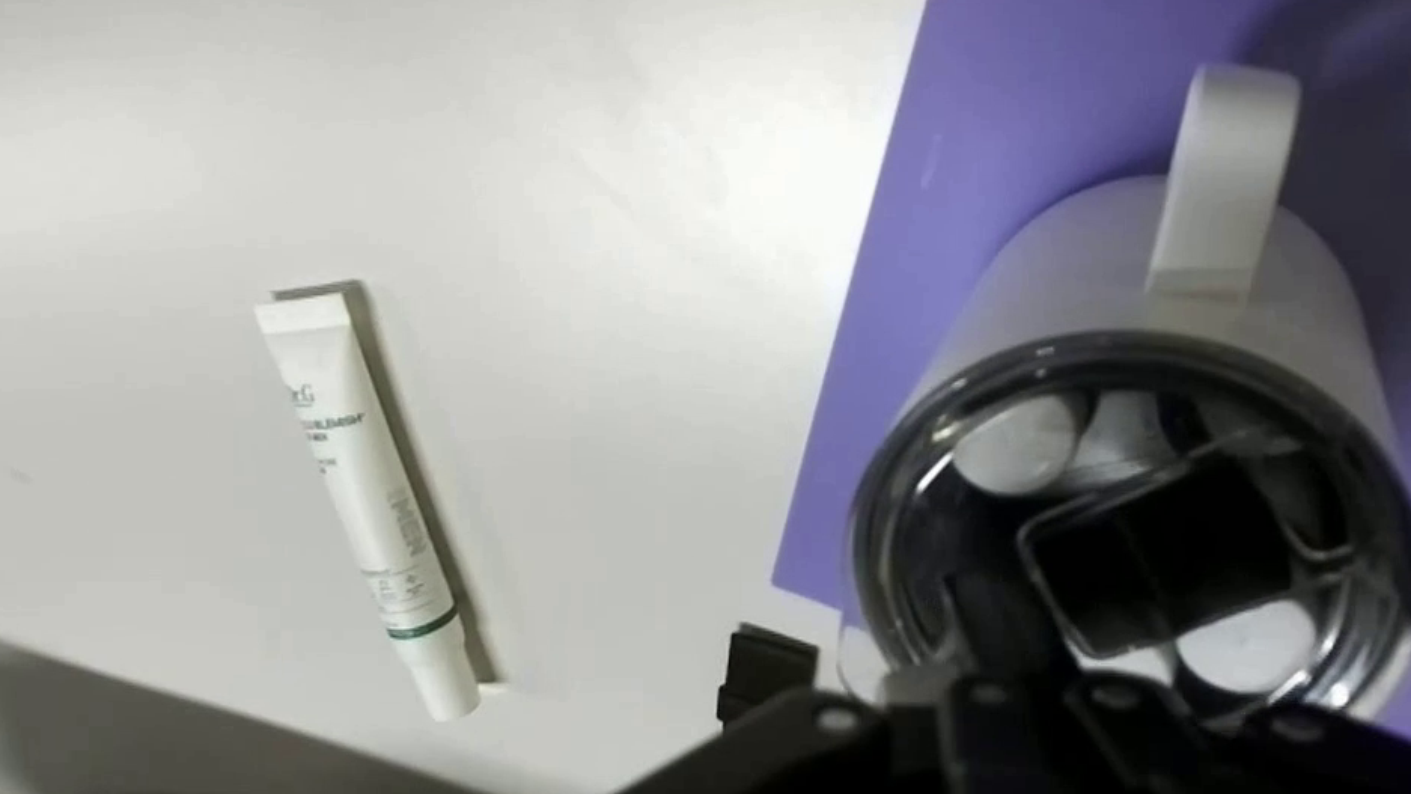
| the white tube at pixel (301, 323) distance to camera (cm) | 31.9 |
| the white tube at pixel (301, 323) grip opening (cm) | 2.3 |
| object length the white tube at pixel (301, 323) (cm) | 14.2 |
